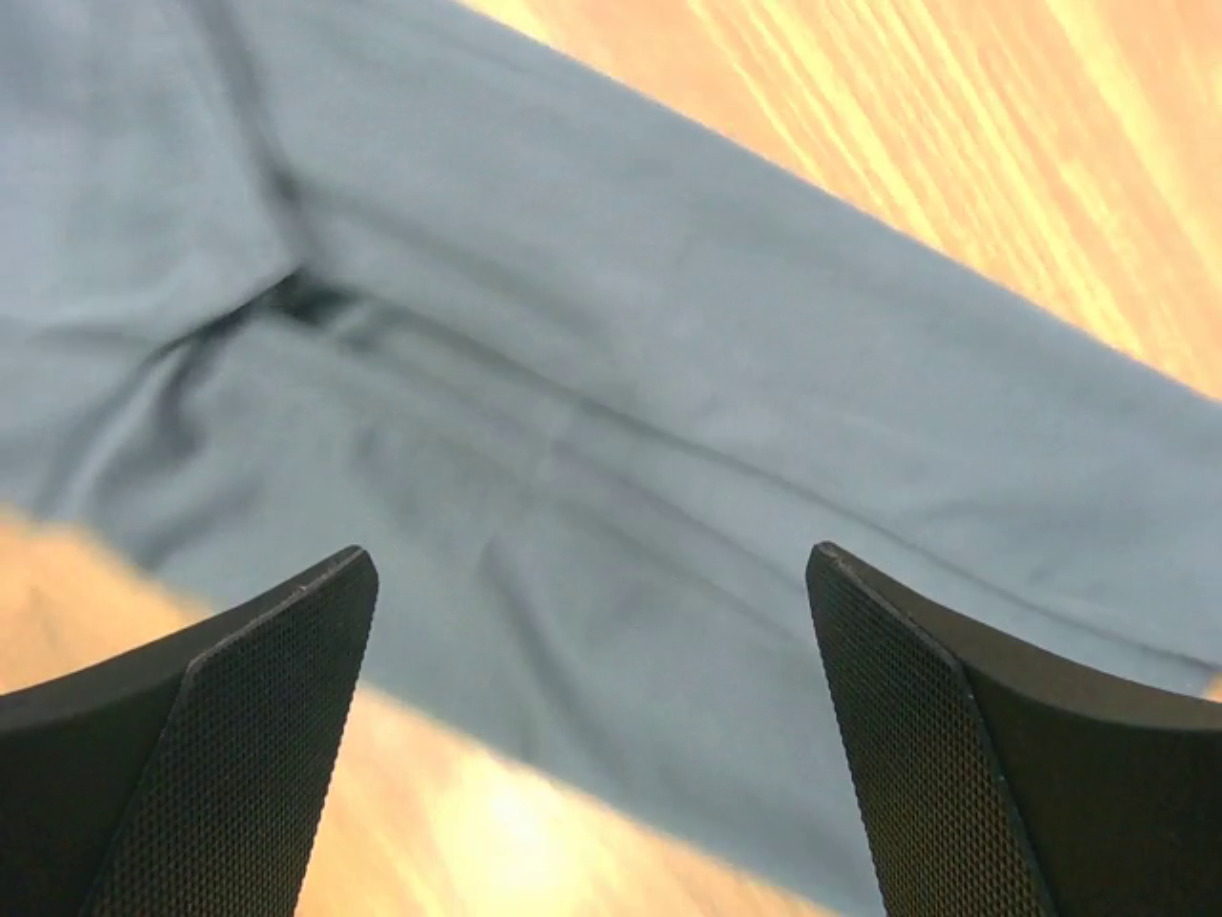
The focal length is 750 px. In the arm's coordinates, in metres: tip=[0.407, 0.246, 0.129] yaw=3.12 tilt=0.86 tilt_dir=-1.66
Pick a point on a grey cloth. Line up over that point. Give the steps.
Grey cloth: at (363, 272)
Spot straight below the gripper: (571, 515)
Gap right in the image ≈ -0.069 m
Gap up in the image ≈ 0.083 m
Image right, in the arm's axes = (cos(yaw), sin(yaw)) = (cos(3.12), sin(3.12)) = (-1.000, 0.022)
Image up, in the arm's axes = (-sin(yaw), cos(yaw)) = (-0.022, -1.000)
Move = gap right * image right + gap up * image up = -0.069 * (-1.000, 0.022) + 0.083 * (-0.022, -1.000) = (0.067, -0.085) m
New position = tip + move = (0.407, 0.246) + (0.067, -0.085) = (0.474, 0.161) m
Distance to move = sqrt(0.067^2 + (-0.085)^2) = 0.108 m
Lined up already (within 0.02 m)? 0.108 >= 0.02, so no
